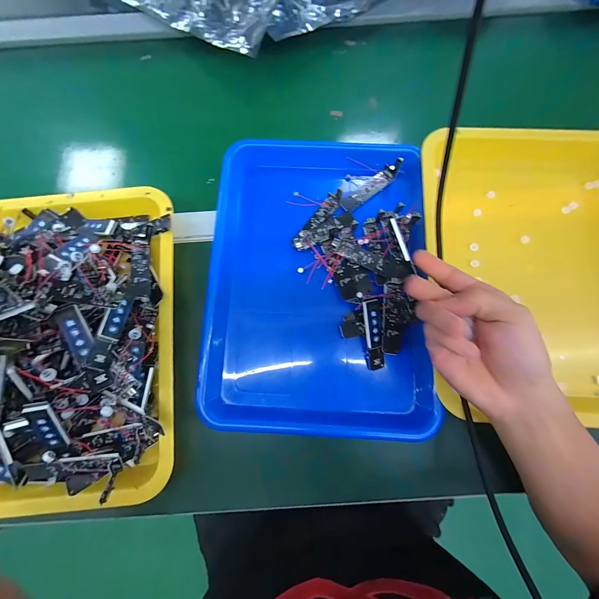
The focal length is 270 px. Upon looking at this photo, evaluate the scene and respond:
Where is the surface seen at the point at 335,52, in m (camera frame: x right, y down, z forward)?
(0.056, -0.387, 0.427)

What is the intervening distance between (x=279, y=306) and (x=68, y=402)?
0.704 ft

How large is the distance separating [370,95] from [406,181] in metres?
0.212

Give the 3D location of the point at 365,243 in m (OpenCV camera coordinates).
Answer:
(0.076, -0.066, 0.318)

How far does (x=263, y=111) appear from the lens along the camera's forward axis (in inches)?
19.13

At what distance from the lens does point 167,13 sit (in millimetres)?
411

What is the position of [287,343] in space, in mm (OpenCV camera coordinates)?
(-14, 51, 312)

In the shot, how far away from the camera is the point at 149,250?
31.3 cm

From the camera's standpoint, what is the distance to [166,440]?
264mm

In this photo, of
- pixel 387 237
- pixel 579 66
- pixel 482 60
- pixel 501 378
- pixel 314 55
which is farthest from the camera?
pixel 579 66

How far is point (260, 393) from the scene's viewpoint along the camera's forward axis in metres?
0.299

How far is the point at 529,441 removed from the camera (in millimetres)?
214

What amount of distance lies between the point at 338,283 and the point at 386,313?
6.1 cm

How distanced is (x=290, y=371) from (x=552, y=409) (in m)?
0.224

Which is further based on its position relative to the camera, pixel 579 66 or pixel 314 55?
pixel 579 66

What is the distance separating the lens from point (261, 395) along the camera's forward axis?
0.981 ft

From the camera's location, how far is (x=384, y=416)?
294mm

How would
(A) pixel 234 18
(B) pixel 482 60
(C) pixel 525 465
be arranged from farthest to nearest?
1. (B) pixel 482 60
2. (A) pixel 234 18
3. (C) pixel 525 465

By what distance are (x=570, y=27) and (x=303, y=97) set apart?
0.457m

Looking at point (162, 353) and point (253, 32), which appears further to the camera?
point (253, 32)

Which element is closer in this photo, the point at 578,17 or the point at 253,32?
the point at 253,32

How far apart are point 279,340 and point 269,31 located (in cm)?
40.1

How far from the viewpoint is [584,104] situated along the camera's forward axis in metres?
0.639
